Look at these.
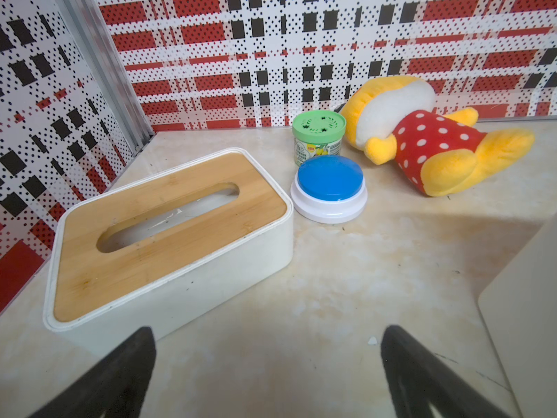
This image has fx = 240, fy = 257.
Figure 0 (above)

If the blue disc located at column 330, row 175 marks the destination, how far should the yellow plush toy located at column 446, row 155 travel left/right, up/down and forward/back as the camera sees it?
Left: 9.8 cm, down: 1.2 cm, forward: 4.3 cm.
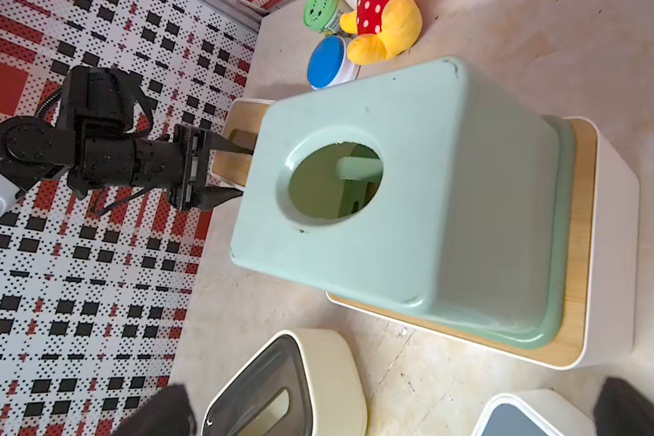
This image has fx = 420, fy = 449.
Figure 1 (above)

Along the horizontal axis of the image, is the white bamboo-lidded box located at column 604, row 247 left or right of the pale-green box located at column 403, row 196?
Right.
